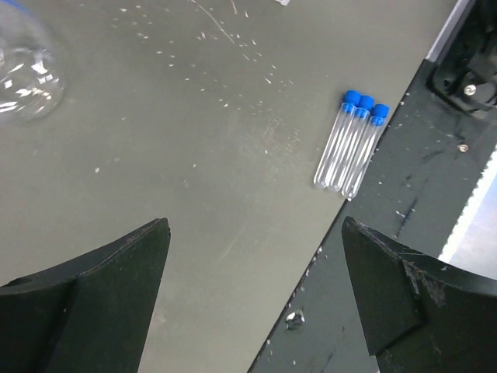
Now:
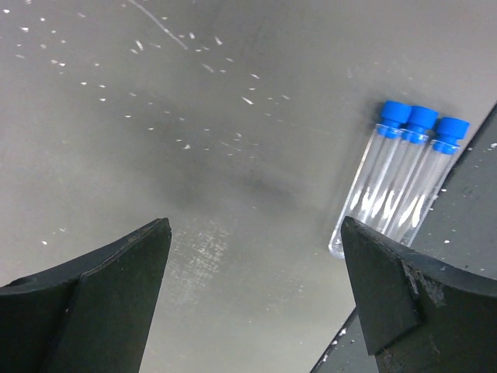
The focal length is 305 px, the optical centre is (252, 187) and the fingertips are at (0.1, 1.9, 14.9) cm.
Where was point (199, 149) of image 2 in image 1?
[233, 107]
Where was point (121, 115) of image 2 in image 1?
[182, 78]
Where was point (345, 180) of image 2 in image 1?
[323, 140]
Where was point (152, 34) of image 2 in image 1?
[213, 30]
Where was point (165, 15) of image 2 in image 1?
[223, 20]
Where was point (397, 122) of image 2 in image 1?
[353, 103]
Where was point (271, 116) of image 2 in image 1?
[281, 93]
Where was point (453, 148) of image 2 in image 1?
[382, 121]
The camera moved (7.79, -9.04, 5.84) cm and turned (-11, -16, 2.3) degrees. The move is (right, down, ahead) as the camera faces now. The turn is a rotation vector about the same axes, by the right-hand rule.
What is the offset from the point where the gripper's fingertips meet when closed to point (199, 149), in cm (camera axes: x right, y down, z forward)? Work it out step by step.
Match in image 1: (233, 107)
Lens distortion: small
Without the rotation = (233, 107) rotated by (11, 16, -2.3) degrees = (316, 36)
Parallax in x = 316 - 199 = 117 px
Pixels from centre = 316 - 252 = 64 px
Depth = (focal length * move right - pixels from centre * move ahead) / parallax = (305 * 7.79 - 64 * 5.84) / 117 = (2375.95 - 373.76) / 117 = 2002.19 / 117 = 17.1 cm
Right of the camera = (x - centre x) * depth / focal length = (199 - 252) * 17.1 / 305 = -3.0 cm
Down from the camera = (y - centre y) * depth / focal length = (149 - 187) * 17.1 / 305 = -2.1 cm
Offset = (right, down, depth) - fingertips = (-3.0, -2.1, 17.1) - (0.1, 1.9, 14.9) = (-3.1, -4.0, 2.2) cm
Between the fingers? no
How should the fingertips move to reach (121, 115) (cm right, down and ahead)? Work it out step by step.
Match in image 1: (182, 78)
Lens distortion: small
Without the rotation = (182, 78) rotated by (11, 16, -2.3) degrees = (260, 12)
Parallax in x = 260 - 121 = 139 px
Pixels from centre = 260 - 252 = 8 px
Depth = (focal length * move right - pixels from centre * move ahead) / parallax = (305 * 7.79 - 8 * 5.84) / 139 = (2375.95 - 46.72) / 139 = 2329.23 / 139 = 16.8 cm
Right of the camera = (x - centre x) * depth / focal length = (121 - 252) * 16.8 / 305 = -7.2 cm
Down from the camera = (y - centre y) * depth / focal length = (115 - 187) * 16.8 / 305 = -4.0 cm
Offset = (right, down, depth) - fingertips = (-7.2, -4.0, 16.8) - (0.1, 1.9, 14.9) = (-7.3, -5.9, 1.9) cm
Between the fingers? no
